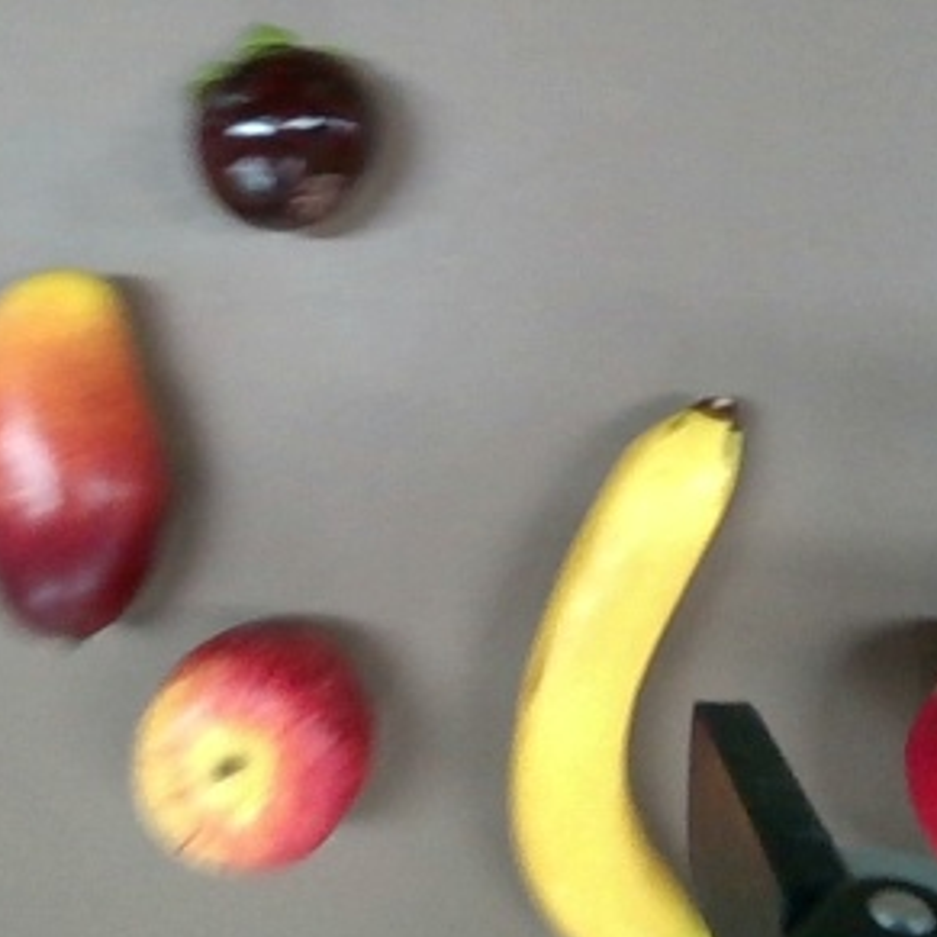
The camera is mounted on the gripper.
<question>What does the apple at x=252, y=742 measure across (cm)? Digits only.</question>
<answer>7.3</answer>
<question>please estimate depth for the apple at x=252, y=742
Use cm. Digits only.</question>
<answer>37.2</answer>
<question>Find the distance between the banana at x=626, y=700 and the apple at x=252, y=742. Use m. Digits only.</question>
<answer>0.114</answer>
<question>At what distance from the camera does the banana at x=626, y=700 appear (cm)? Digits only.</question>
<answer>37.9</answer>
